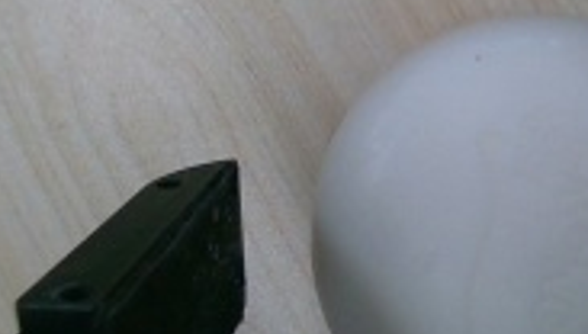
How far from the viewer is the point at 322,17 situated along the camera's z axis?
133mm

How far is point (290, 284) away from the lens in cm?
13.6

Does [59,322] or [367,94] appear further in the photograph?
[367,94]

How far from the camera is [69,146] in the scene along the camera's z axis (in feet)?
0.475

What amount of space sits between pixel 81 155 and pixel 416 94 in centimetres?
7.5

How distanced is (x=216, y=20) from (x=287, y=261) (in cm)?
4.8

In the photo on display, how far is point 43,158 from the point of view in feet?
0.479

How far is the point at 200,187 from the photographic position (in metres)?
0.090

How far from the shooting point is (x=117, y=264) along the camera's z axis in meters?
0.074

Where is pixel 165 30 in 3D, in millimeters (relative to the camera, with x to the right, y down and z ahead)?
(-24, -26, 139)

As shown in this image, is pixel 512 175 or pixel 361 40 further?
pixel 361 40

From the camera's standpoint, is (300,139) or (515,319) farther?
(300,139)

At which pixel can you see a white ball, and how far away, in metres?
[534, 242], 0.090 metres

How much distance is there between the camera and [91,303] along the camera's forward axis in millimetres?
68

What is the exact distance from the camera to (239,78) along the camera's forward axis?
137 millimetres

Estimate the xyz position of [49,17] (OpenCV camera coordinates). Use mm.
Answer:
(-45, -29, 144)

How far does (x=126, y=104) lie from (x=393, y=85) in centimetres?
6.3
